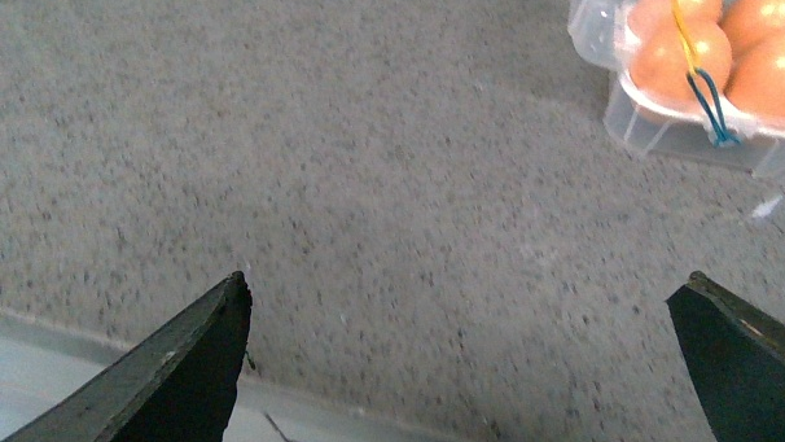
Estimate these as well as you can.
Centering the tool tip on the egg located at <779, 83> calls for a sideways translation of 15 cm right.
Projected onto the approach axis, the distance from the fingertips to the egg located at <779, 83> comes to 14 cm.
